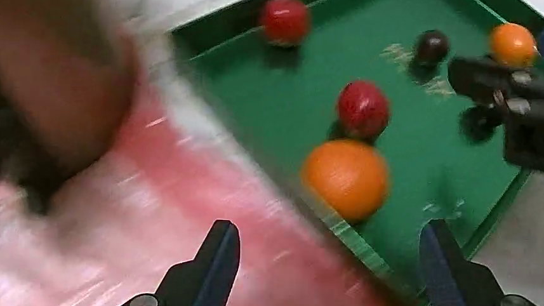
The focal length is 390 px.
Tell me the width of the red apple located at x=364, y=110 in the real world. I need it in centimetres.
3.3 cm
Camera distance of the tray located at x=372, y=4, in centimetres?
32.8 cm
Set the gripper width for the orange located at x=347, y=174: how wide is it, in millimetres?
43 mm
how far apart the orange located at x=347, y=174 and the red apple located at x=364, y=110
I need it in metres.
0.045 m
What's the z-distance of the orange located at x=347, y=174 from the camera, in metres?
0.187 m
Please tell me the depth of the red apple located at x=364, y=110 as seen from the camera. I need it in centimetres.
21.6 cm
